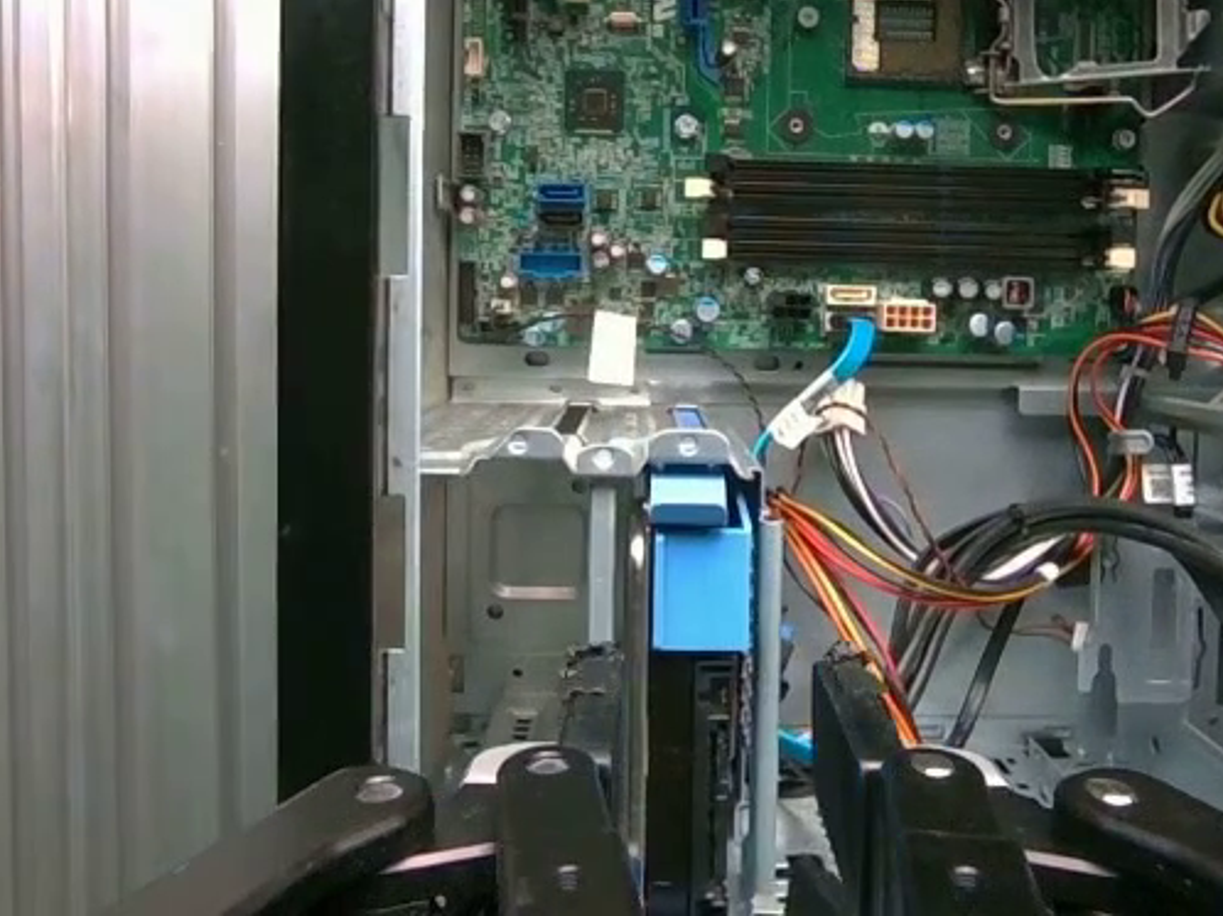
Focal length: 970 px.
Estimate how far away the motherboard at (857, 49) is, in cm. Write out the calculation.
Physical size ≈ 24.6 cm
Edges: (462, 49), (1187, 49)
Apparent size = 1187 − 462 = 725 px
Distance from the camera = focal length × physical size ÷ apparent size = 970 × 24.6 ÷ 725 = 32.9 cm
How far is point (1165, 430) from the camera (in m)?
0.33
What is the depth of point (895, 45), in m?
0.34
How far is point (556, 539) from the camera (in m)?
0.36
